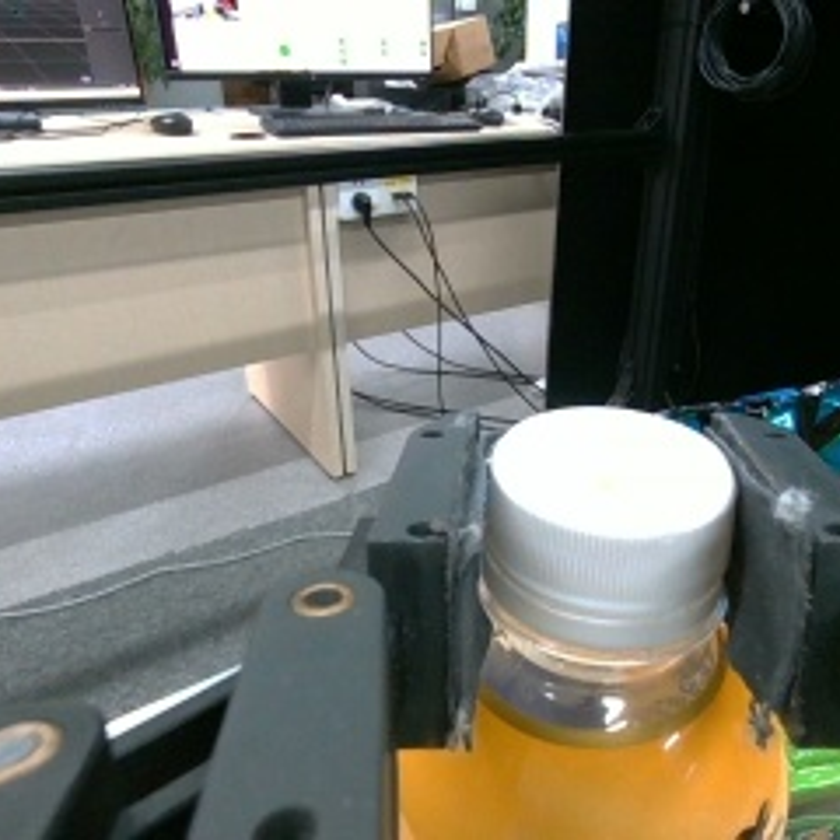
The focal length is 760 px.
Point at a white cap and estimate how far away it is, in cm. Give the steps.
Pixel: (610, 481)
Edge pixels: (487, 520), (728, 537)
Size in the image = √((728 - 487)² + (537 - 520)²) = 242 px
Actual size ≈ 2.6 cm
Distance from the camera = focal length × actual size / size in the image = 760 × 2.6 / 242 = 8.2 cm
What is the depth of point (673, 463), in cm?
9.0
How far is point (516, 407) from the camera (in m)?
2.011
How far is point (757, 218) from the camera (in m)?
1.263
